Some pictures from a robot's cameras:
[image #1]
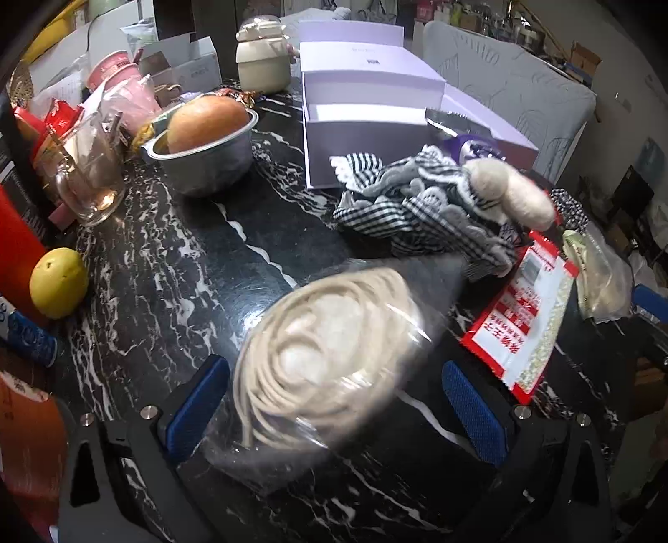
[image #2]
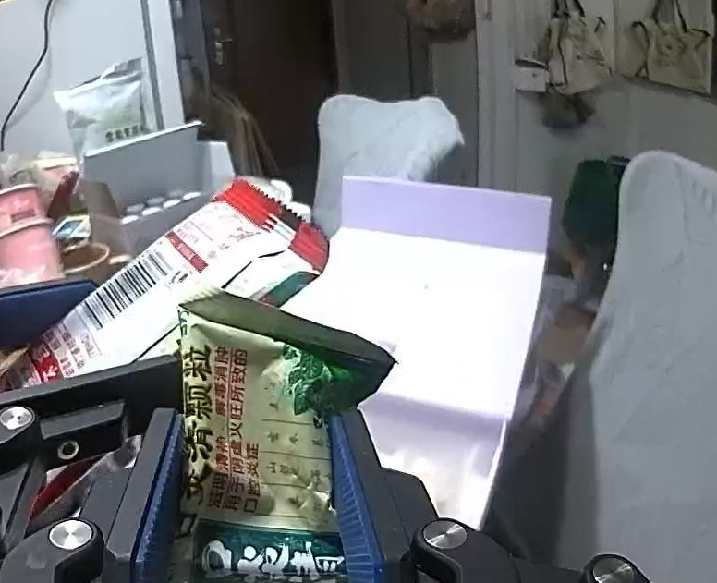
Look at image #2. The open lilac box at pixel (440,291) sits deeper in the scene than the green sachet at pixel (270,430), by 39.3 cm.
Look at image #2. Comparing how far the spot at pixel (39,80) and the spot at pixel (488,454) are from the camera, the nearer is the spot at pixel (488,454).
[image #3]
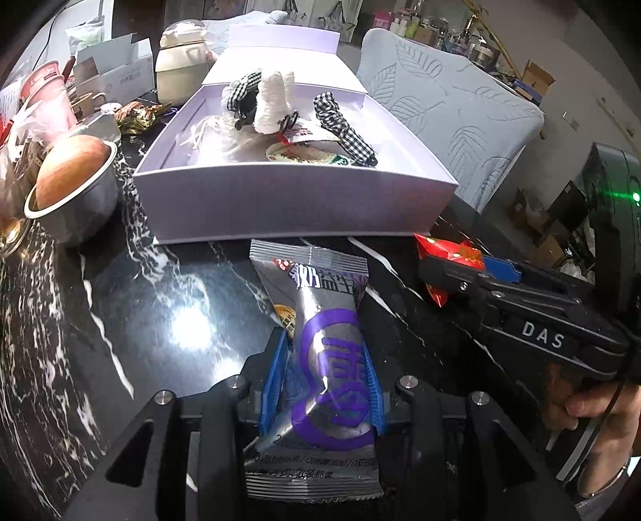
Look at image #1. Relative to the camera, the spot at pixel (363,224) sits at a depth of 13.6 cm.
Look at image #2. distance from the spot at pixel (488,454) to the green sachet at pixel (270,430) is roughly 30.8 cm
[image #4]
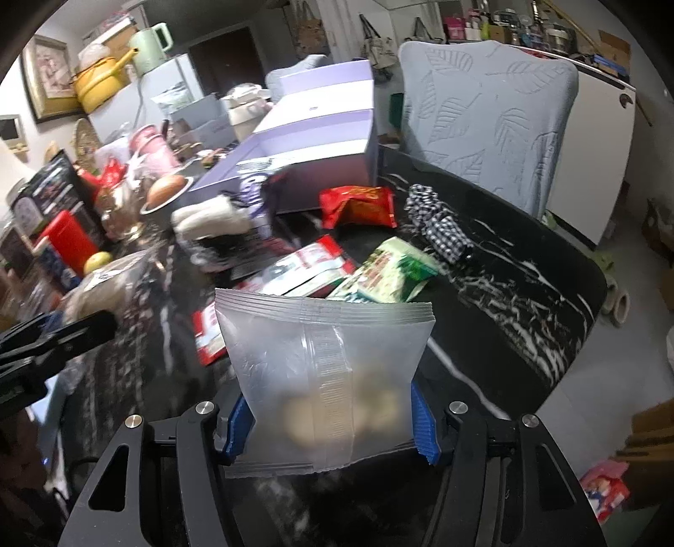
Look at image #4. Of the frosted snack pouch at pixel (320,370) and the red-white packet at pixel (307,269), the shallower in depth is the frosted snack pouch.
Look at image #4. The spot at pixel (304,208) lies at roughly 27.5 cm from the camera.
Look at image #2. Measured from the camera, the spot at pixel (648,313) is 53.0 cm away.
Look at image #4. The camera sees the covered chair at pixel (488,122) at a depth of 36.7 cm.
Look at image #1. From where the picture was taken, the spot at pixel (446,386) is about 10.2 cm away.
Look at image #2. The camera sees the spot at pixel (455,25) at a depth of 207.2 cm.
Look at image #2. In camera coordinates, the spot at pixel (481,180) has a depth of 211.6 cm.
